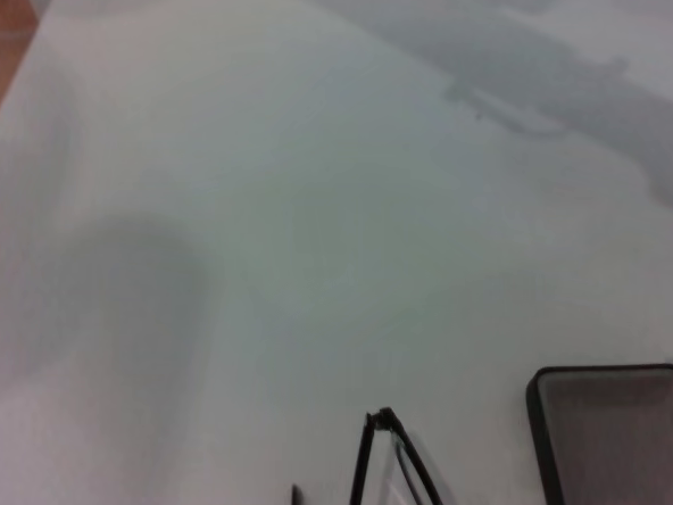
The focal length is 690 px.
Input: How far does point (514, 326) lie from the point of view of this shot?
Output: Approximately 29.3 cm.
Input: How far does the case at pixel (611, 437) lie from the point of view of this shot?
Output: Approximately 26.9 cm.
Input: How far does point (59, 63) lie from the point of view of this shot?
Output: Approximately 33.9 cm.
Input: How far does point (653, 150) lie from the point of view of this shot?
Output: Approximately 34.9 cm.
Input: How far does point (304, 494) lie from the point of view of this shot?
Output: Approximately 25.2 cm.
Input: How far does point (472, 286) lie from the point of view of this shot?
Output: Approximately 30.1 cm.
